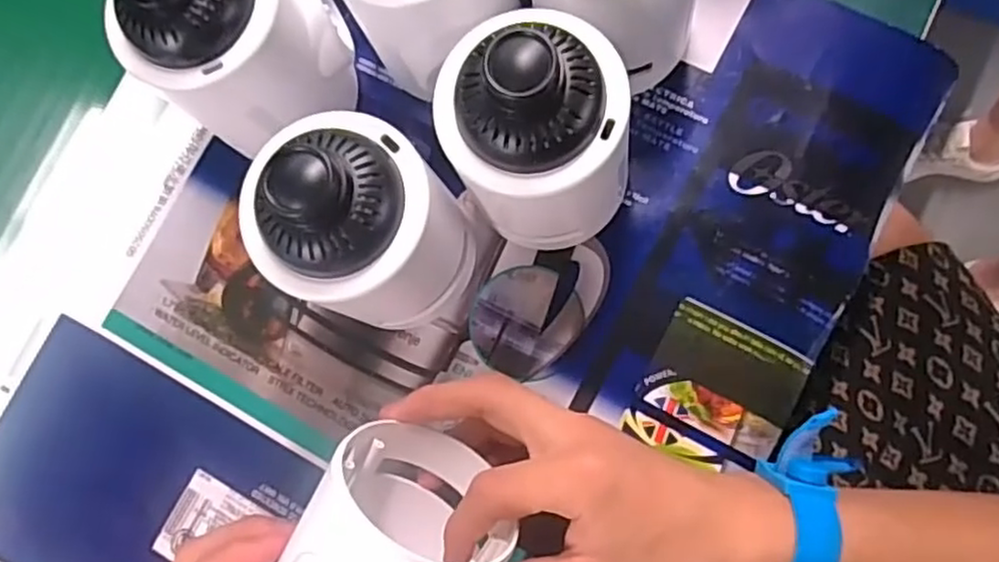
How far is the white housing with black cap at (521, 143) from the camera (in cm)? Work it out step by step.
Endpoints: (534, 8), (536, 250)
Actual span ≈ 10.2 cm
Span in pixels = √((536 − 534)² + (250 − 8)²) = 242 px
Focal length ≈ 700 px
Distance from the camera = focal length × actual span / span in pixels = 700 × 10.2 / 242 = 29.5 cm
